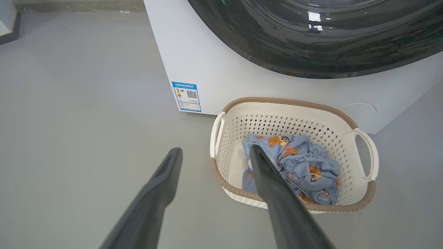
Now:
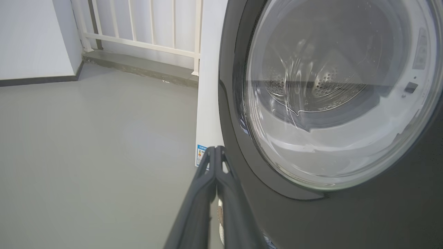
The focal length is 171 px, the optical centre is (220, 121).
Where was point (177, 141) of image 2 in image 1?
[154, 84]
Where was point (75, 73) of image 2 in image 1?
[11, 30]
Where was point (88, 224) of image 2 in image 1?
[69, 202]
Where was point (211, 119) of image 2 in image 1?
[177, 38]
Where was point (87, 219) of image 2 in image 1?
[67, 196]
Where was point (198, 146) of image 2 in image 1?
[173, 83]
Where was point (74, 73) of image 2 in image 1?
[10, 30]
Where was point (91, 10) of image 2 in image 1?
out of view
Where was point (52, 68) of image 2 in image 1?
out of view
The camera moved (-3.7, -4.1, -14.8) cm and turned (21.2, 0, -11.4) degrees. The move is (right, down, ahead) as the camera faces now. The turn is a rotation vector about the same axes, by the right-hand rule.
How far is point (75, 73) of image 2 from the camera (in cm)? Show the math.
In image 1: (11, 30)
Lens distortion: too large to triangulate
Estimated depth ≈ 116.5 cm
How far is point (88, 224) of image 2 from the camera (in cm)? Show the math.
In image 1: (69, 202)
Lens distortion: too large to triangulate
Estimated depth ≈ 45.4 cm
